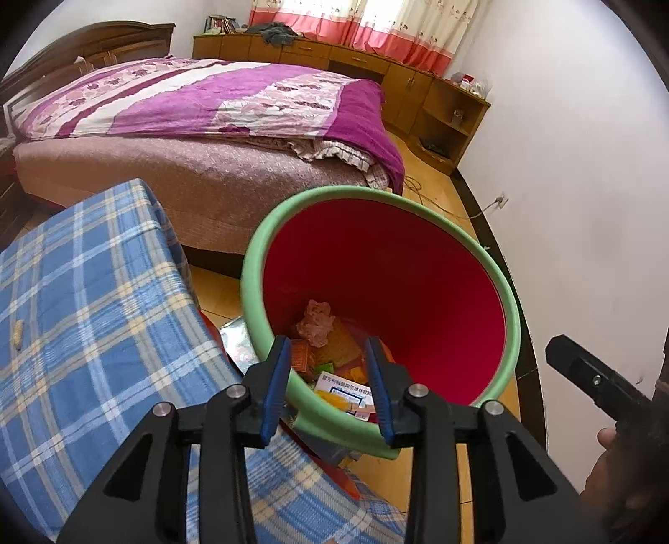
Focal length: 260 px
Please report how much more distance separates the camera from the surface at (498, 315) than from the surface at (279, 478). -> Around 9.6 centimeters.
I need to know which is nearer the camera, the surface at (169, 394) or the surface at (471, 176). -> The surface at (169, 394).
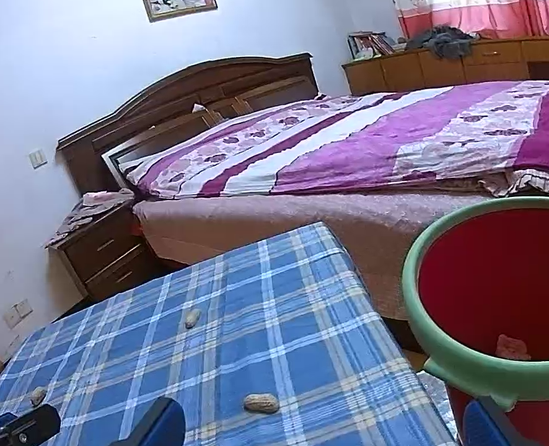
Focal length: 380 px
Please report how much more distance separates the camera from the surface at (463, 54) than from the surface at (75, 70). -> Around 62.5 centimeters.
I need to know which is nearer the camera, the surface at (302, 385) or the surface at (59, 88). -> The surface at (302, 385).
